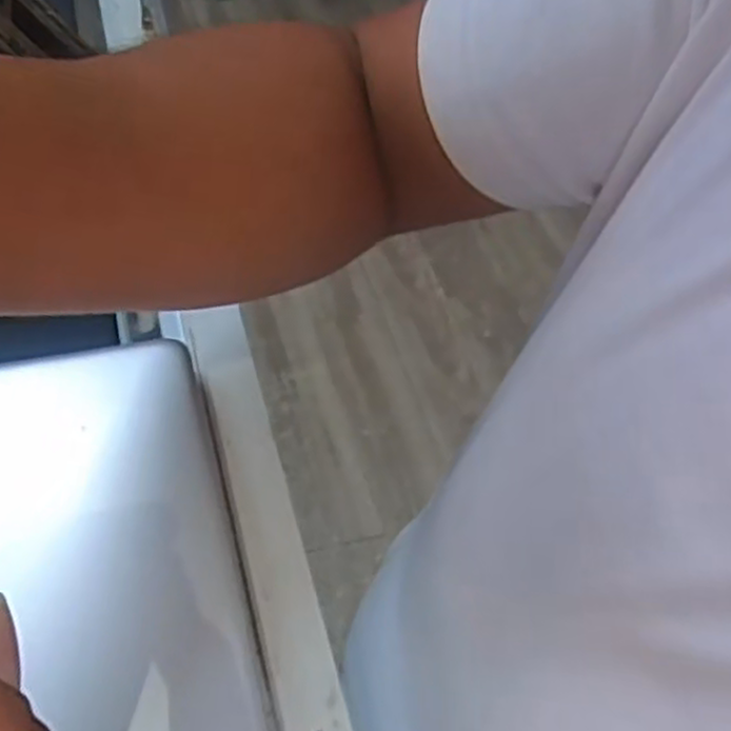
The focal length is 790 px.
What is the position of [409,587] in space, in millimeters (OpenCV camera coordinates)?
(15, 87, 345)

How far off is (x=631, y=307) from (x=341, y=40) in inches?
5.95

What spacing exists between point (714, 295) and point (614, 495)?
56mm

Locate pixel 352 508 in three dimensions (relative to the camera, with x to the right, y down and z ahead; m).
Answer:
(-0.031, 0.240, 1.457)

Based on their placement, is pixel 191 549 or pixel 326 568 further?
pixel 326 568

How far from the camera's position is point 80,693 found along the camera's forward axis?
26.8 centimetres

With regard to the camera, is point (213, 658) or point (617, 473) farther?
point (213, 658)

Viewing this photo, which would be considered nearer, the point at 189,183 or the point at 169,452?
the point at 189,183

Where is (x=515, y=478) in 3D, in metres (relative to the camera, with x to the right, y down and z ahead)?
(0.045, 0.033, 0.263)

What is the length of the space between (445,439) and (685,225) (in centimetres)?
134.6

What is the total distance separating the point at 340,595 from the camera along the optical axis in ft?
4.52

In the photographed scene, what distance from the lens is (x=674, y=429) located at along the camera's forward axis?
20.1 centimetres

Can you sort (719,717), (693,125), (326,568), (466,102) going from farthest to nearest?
(326,568)
(466,102)
(693,125)
(719,717)

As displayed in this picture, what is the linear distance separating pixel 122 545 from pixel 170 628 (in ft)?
0.11

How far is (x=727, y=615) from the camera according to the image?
0.625 ft

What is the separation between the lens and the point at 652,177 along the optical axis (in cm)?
23.4

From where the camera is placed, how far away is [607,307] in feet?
0.75

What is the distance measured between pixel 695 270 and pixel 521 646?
0.12 metres

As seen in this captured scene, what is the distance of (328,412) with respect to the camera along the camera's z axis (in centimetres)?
158.5

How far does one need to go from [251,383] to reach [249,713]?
138 mm

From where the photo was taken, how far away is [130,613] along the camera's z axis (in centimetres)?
28.3

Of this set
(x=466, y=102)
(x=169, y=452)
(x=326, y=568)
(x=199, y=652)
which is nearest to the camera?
(x=466, y=102)

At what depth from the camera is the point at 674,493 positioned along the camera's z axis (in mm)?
200
